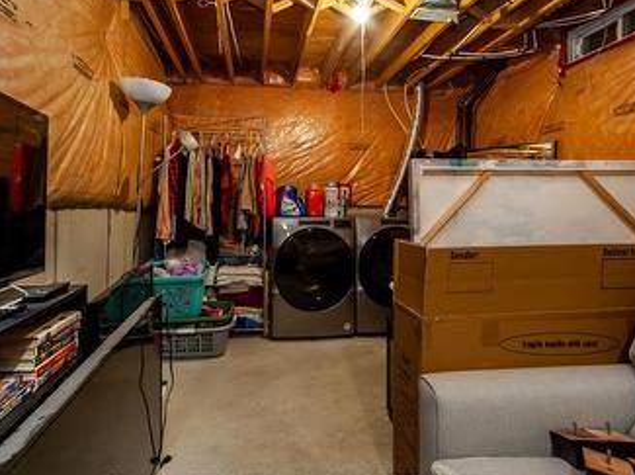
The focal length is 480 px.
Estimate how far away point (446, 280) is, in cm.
183.9
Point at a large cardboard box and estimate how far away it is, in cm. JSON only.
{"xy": [514, 317], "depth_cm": 187.3}
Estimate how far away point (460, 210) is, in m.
2.026
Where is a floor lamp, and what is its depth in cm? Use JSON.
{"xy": [145, 104], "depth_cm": 286.4}
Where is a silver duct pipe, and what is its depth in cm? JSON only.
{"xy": [407, 149], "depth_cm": 437.2}
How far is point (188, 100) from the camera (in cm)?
427.1
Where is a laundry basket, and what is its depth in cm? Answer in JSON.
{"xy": [196, 339], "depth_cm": 338.1}
